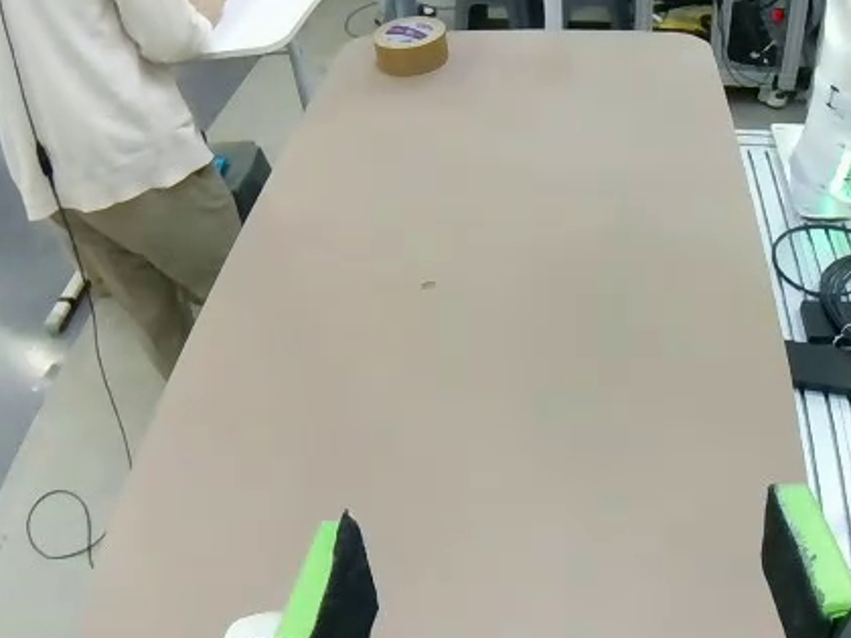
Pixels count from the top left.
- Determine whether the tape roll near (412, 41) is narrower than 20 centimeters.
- yes
